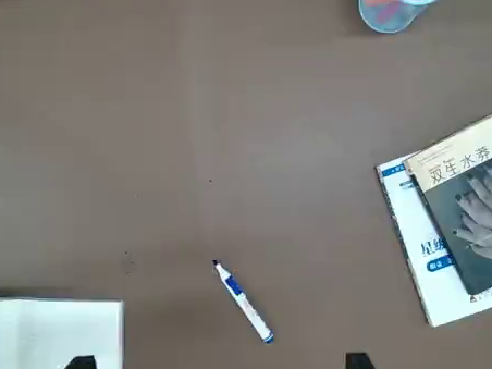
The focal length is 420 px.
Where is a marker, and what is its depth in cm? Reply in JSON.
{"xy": [244, 302], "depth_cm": 58.3}
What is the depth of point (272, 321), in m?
0.594
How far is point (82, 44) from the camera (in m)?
0.585
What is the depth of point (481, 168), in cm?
56.3
